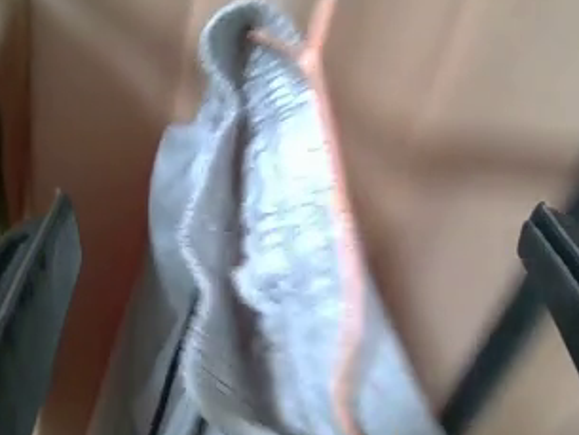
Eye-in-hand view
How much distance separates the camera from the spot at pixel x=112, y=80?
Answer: About 487 millimeters from the camera.
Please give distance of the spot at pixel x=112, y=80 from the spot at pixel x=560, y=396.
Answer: approx 454 millimeters
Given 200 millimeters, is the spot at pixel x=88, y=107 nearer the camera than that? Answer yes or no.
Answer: no
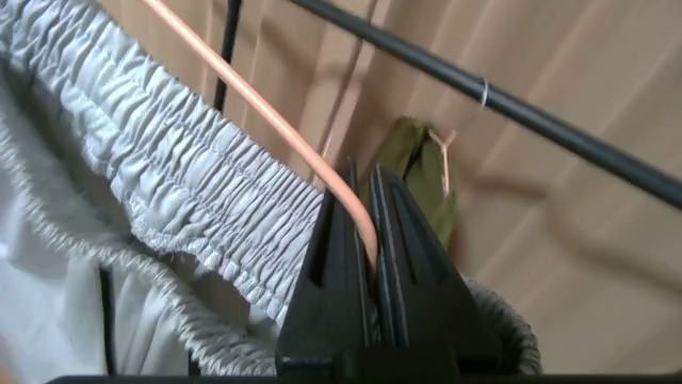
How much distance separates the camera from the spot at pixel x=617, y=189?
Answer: About 521 millimeters from the camera.
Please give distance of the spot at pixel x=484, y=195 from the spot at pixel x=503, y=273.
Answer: approx 172 millimeters
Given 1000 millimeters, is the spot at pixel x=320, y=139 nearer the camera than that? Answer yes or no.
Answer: yes
